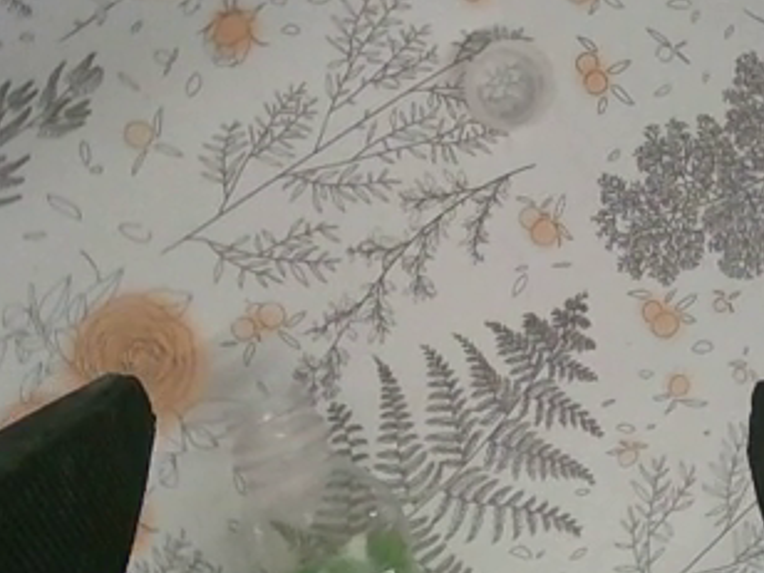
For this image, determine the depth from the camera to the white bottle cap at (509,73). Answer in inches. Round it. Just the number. 14
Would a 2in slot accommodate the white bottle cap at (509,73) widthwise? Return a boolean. True
